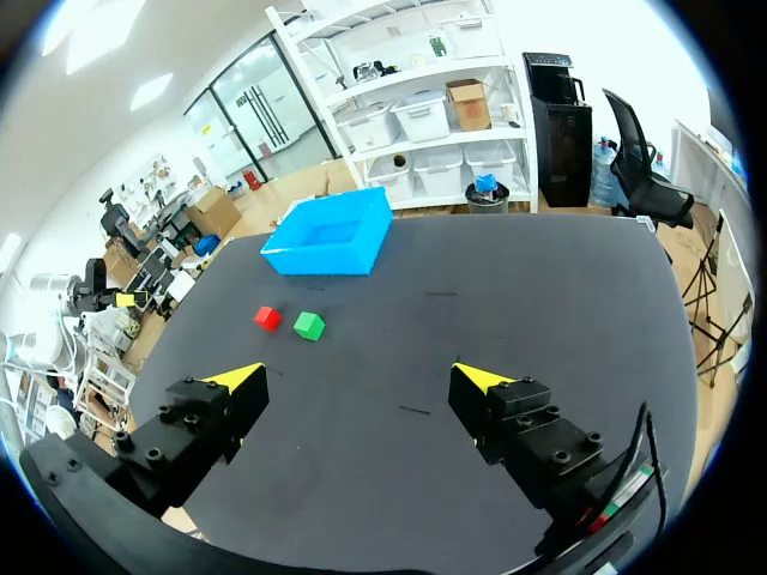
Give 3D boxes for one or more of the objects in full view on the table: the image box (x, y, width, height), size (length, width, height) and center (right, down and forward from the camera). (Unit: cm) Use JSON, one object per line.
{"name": "green cube", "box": [294, 311, 31, 30], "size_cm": [3.6, 3.2, 2.7], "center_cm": [-10.7, 6.1, 36.3]}

